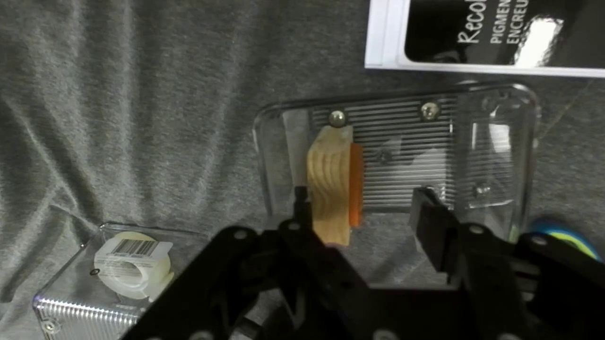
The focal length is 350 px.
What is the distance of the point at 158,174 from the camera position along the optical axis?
0.249 meters

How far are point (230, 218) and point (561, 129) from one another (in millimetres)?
212

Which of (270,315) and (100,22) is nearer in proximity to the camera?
(100,22)

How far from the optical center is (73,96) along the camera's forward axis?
23.6 centimetres

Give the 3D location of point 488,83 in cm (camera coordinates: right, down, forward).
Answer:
(10.0, -4.7, 18.6)

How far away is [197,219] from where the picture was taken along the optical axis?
259 millimetres

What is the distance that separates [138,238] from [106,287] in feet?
0.142

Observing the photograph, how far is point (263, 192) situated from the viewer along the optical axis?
0.240 m

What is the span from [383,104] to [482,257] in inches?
4.72

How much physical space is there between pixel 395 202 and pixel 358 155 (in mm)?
66

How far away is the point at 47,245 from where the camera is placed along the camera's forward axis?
29.3 cm

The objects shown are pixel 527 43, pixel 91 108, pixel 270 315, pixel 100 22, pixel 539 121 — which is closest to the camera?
pixel 527 43

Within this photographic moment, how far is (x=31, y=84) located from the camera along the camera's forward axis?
9.37 inches

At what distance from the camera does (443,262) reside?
0.447 ft

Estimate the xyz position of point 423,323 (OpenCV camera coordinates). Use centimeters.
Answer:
(2.9, 3.6, 8.3)

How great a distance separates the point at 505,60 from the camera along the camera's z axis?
0.170 meters

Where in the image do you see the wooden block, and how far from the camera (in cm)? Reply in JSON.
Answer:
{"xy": [331, 183], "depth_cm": 16.4}

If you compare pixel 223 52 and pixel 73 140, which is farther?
pixel 73 140

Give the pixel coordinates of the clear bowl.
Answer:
(533, 127)
